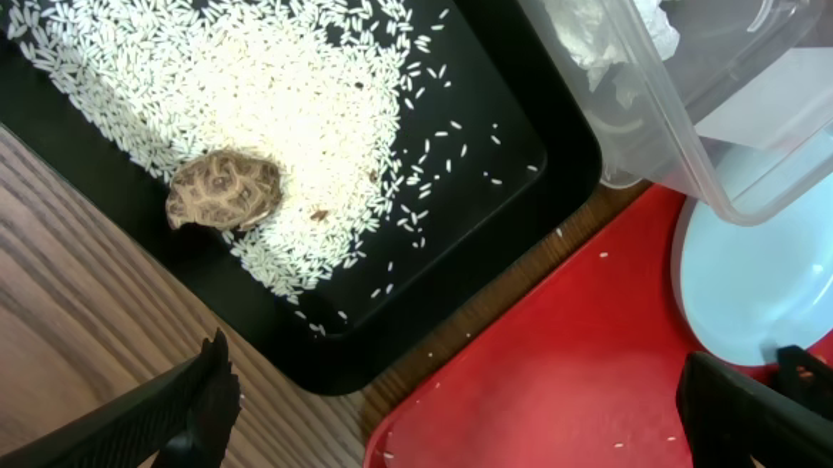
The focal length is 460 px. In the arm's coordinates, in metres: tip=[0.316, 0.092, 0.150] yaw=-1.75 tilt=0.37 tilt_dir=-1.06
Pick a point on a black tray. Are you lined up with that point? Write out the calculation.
Black tray: at (489, 219)
Spot straight below the gripper: (368, 210)
Error right in the image ≈ 0.069 m
Error up in the image ≈ -0.009 m
Image right, in the arm's axes = (cos(yaw), sin(yaw)) = (cos(-1.75), sin(-1.75)) = (-0.178, -0.984)
Image up, in the arm's axes = (-sin(yaw), cos(yaw)) = (0.984, -0.178)
Move = error right × image right + error up × image up = 0.069 × (-0.178, -0.984) + (-0.009) × (0.984, -0.178) = (-0.021, -0.066) m
Goal = tip + move = (0.316, 0.092) + (-0.021, -0.066) = (0.295, 0.026) m
Distance to move = √((-0.021)² + (-0.066)²) = 0.069 m
Lined up (within 0.02 m)? 0.069 ≥ 0.02, so no
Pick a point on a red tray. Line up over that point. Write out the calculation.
Red tray: at (552, 395)
Spot straight below the gripper: (368, 210)
Error right in the image ≈ 0.119 m
Error up in the image ≈ -0.135 m
Image right, in the arm's axes = (cos(yaw), sin(yaw)) = (cos(-1.75), sin(-1.75)) = (-0.178, -0.984)
Image up, in the arm's axes = (-sin(yaw), cos(yaw)) = (0.984, -0.178)
Move = error right × image right + error up × image up = 0.119 × (-0.178, -0.984) + (-0.135) × (0.984, -0.178) = (-0.154, -0.093) m
Goal = tip + move = (0.316, 0.092) + (-0.154, -0.093) = (0.162, -0.001) m
Distance to move = √((-0.154)² + (-0.093)²) = 0.180 m
Lined up to begin with (within 0.02 m)? 0.180 ≥ 0.02, so no
